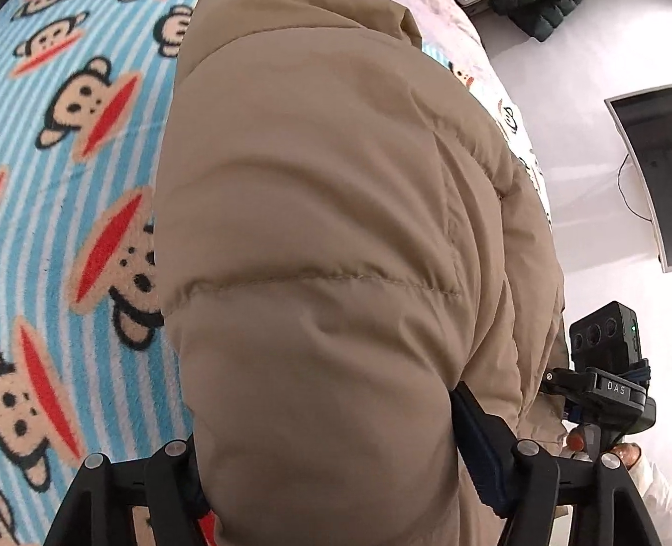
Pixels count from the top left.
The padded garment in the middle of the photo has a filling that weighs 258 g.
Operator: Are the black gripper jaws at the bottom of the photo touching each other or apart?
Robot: They are apart.
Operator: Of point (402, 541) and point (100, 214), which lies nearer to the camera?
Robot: Between point (402, 541) and point (100, 214), the one that comes first in depth is point (402, 541).
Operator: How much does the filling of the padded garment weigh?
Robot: The filling weighs 258 g.
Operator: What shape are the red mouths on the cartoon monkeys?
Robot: They are long, thin ovals with pointed ends.
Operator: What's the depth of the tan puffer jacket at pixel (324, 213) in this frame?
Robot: Seen from the camera, the tan puffer jacket at pixel (324, 213) lies at a depth of 8.8 cm.
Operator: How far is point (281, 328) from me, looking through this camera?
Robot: The camera sees point (281, 328) at a depth of 7.7 cm.
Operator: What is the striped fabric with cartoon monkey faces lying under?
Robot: A tan puffer jacket
